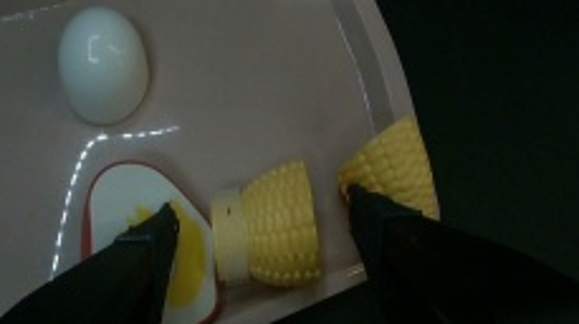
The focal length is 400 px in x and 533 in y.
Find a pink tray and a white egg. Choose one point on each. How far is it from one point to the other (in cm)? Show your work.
Pink tray: at (269, 44), depth: about 20.7 cm
White egg: at (102, 59), depth: about 16.6 cm
Gap across the image: about 7.4 cm
Depth gap = 20.7 - 16.6 = 4.1 cm
Straight-line distance = sqrt(gap across the image^2 + depth gap^2) = sqrt(7.4^2 + 4.1^2) = 8.5 cm
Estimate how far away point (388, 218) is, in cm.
11.6
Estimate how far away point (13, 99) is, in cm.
17.8
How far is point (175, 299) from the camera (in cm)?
15.2
